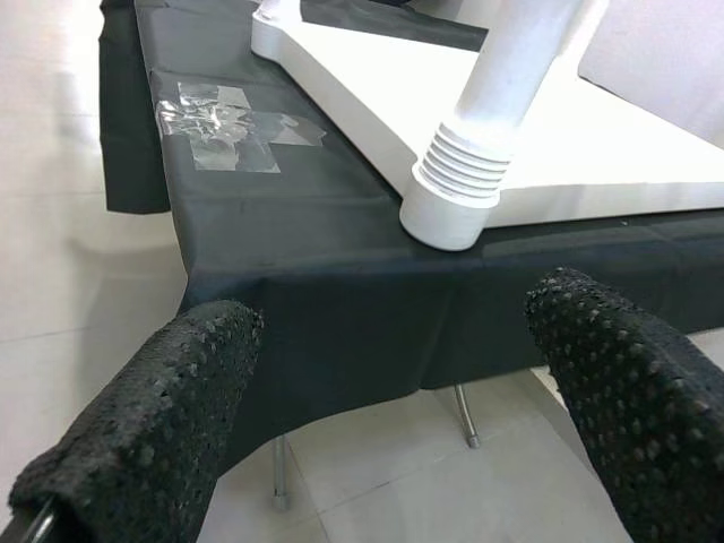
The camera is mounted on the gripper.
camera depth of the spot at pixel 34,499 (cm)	5.2
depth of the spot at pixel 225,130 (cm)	35.2
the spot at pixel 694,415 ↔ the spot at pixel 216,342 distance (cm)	7.2
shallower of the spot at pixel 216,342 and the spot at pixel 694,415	spot at pixel 694,415
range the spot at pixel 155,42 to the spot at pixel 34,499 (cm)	52.5
